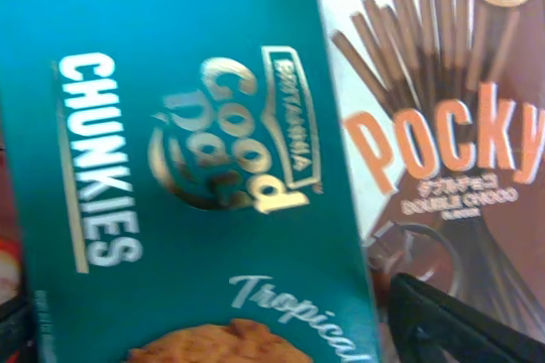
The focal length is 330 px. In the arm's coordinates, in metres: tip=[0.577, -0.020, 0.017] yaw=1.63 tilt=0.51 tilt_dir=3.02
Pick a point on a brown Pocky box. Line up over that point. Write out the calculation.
Brown Pocky box: pixel (452, 131)
Spot straight below the gripper: (225, 300)
Offset right in the picture: about 0.069 m
Offset up in the picture: about 0.050 m
Picture right, in the arm's axes = (cos(yaw), sin(yaw)) = (cos(1.63), sin(1.63)) = (-0.059, 0.998)
Picture up, in the arm's axes = (-sin(yaw), cos(yaw)) = (-0.998, -0.059)
Move = offset right * picture right + offset up * picture up = 0.069 * (-0.059, 0.998) + 0.050 * (-0.998, -0.059) = (-0.054, 0.066) m
Goal = tip + move = (0.577, -0.020) + (-0.054, 0.066) = (0.523, 0.046) m
Distance to move = sqrt((-0.054)^2 + 0.066^2) = 0.085 m
Already lined up (within 0.02 m)? 0.085 >= 0.02, so no
